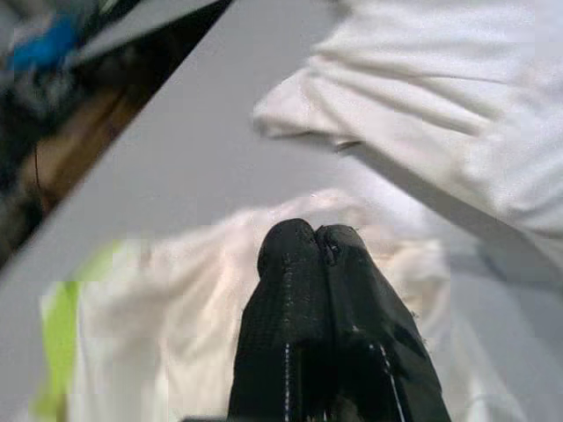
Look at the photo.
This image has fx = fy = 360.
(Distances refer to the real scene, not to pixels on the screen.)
Euclidean the spot at pixel (106,386)–the spot at pixel (54,332): 0.07m
front-most of the spot at pixel (54,332), the spot at pixel (106,386): The spot at pixel (106,386)
more distant of the spot at pixel (468,168) / the spot at pixel (469,123): The spot at pixel (469,123)
